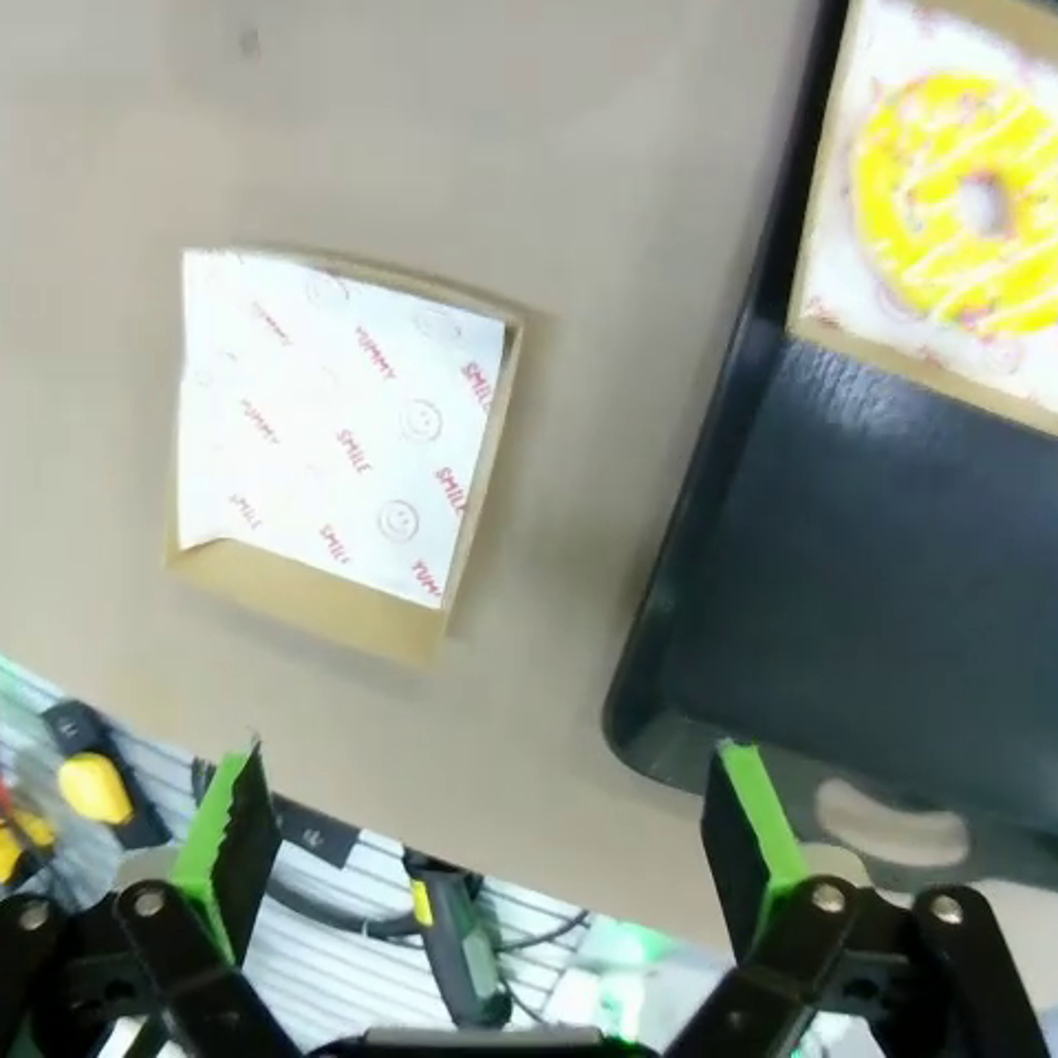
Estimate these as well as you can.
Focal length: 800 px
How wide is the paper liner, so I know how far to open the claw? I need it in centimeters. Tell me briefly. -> Maybe 12.3 centimeters.
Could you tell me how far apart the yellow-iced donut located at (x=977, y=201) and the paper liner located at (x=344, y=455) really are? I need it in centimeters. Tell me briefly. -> Estimated: 26.0 centimeters.
